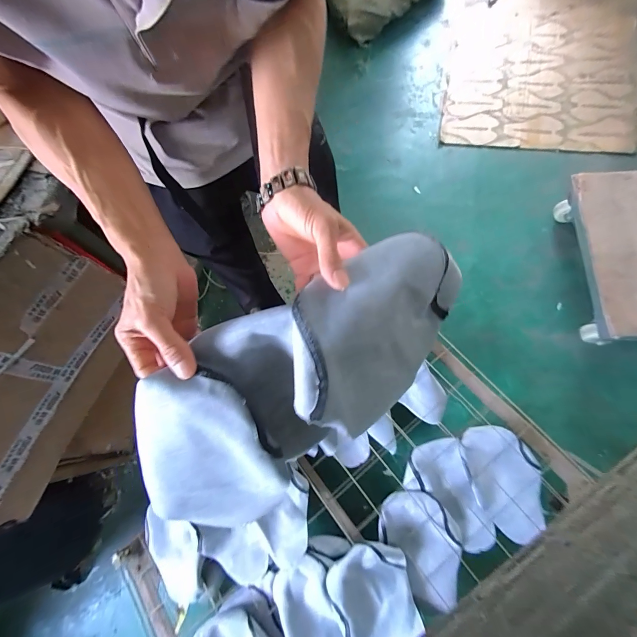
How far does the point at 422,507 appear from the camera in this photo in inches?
34.26

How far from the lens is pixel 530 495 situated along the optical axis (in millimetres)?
852

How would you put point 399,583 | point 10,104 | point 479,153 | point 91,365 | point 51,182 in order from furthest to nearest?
point 479,153 → point 91,365 → point 399,583 → point 51,182 → point 10,104

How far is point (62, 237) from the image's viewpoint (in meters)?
0.761

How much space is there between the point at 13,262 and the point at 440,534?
123.2cm

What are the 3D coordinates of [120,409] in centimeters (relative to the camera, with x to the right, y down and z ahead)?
(-73.4, 33.5, 116.0)

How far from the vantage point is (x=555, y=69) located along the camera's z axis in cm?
159.8

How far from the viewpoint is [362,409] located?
34.7 cm

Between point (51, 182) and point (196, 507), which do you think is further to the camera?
point (51, 182)

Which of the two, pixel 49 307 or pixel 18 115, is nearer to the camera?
pixel 18 115

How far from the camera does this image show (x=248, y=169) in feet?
1.993

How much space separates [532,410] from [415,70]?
1.837 meters

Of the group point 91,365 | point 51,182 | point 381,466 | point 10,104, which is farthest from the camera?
point 381,466

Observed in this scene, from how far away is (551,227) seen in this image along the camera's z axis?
1288mm

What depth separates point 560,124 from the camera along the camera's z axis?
1455 mm

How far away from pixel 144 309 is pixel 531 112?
6.436 ft

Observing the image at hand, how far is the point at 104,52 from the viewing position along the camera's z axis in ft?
0.771

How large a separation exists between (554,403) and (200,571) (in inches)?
47.69

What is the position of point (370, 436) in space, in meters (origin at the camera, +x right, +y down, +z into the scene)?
(0.162, 0.366, 0.973)

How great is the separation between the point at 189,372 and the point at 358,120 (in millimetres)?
1788

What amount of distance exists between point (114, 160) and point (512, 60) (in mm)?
2186

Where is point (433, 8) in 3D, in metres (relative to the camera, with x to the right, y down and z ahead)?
(0.713, -1.927, 1.950)

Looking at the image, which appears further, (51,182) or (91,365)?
(91,365)
